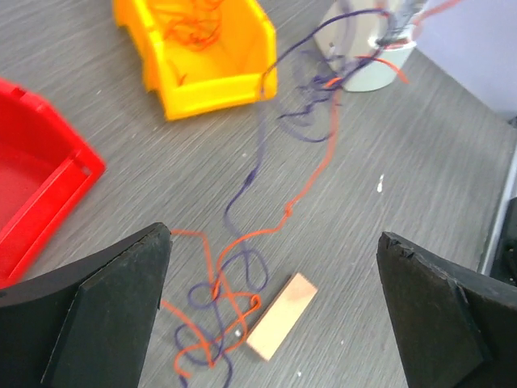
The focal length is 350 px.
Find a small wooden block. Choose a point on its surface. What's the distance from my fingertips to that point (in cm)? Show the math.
Where the fingertips would meet: pixel (272, 238), depth ≈ 14.9 cm
Small wooden block: pixel (283, 315), depth ≈ 29.4 cm
Forward = object depth - fingertip depth = 29.4 - 14.9 = 14.5 cm
Right of the fingertips ≈ 0.5 cm
Down from the fingertips ≈ 8.3 cm
Straight-line distance = sqrt(forward^2 + right^2 + down^2) = sqrt(14.5^2 + 0.5^2 + 8.3^2) = 16.7 cm
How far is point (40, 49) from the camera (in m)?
0.334
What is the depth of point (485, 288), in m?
0.082
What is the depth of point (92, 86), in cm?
33.7
